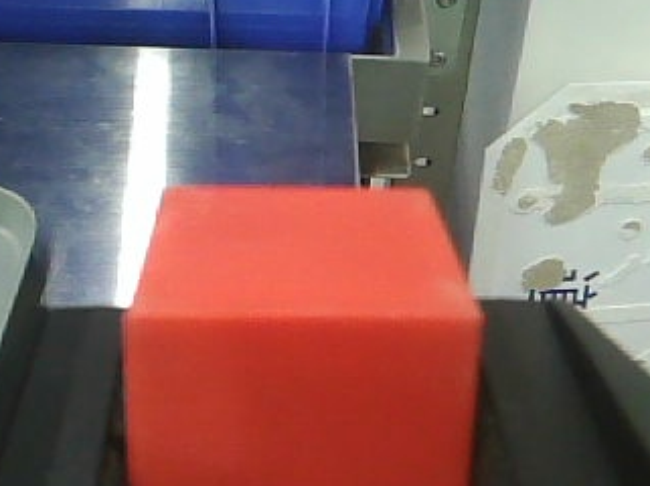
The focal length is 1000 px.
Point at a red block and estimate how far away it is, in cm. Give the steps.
Position in the image: (304, 320)
Edges: (126, 396), (474, 396)
Size in pixels = 474 - 126 = 348 px
Real size ≈ 3.1 cm
Distance from the camera = focal length * real size / size in pixels = 1000 * 3.1 / 348 = 8.9 cm
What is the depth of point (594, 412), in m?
0.089
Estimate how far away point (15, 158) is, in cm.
47.5
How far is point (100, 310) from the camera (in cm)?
10.5
